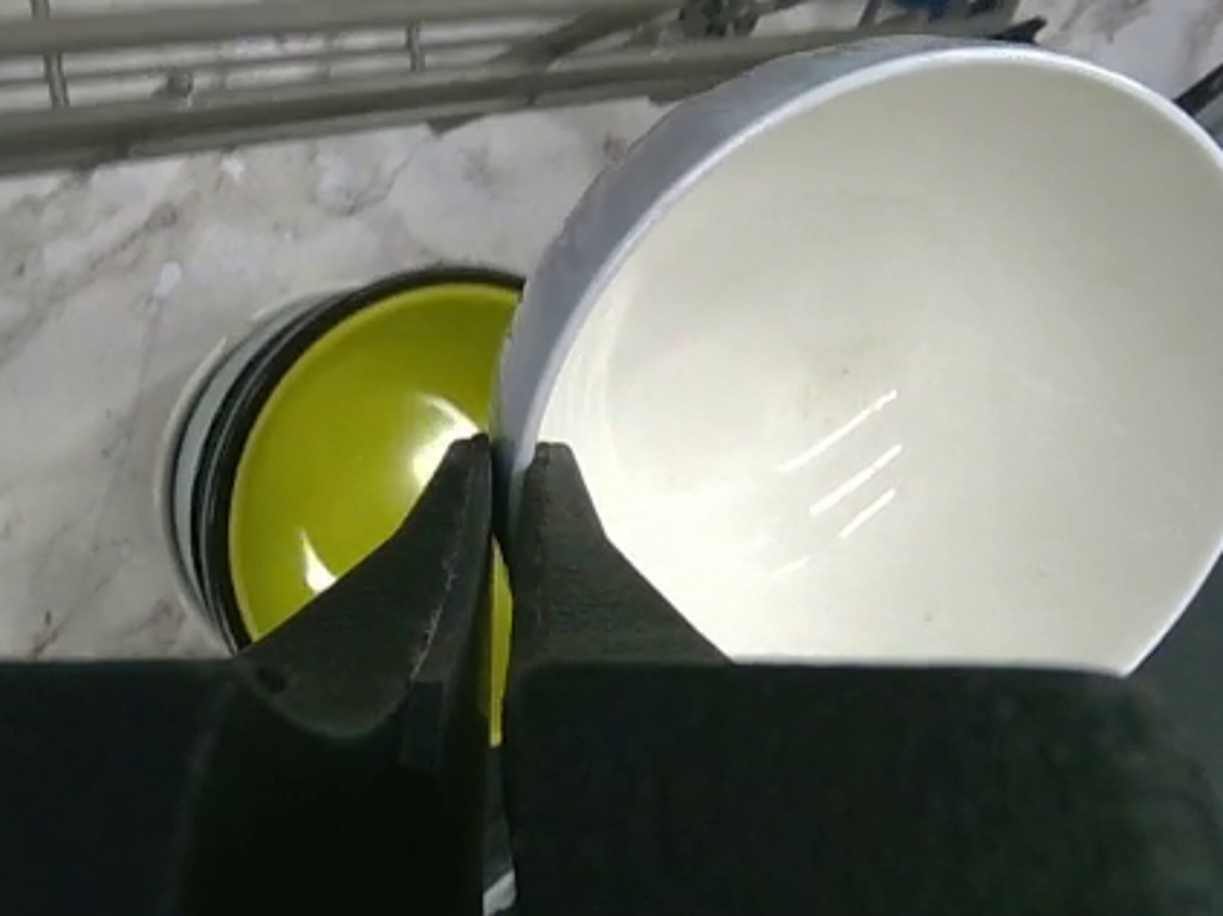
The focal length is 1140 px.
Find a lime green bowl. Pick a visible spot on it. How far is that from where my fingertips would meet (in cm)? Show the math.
Where the fingertips would meet: at (516, 467), depth ≈ 14.9 cm
Lime green bowl: at (388, 382), depth ≈ 28.6 cm
Ahead = object depth − fingertip depth = 28.6 − 14.9 = 13.7 cm
Right of the fingertips ≈ -3.8 cm
Down from the fingertips ≈ -0.4 cm
Distance = √(ahead² + right² + down²) = √(13.7² + (-3.8)² + (-0.4)²) = 14.2 cm
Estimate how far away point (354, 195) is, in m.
0.385
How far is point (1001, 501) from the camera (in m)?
0.194
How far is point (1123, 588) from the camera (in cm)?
18.2
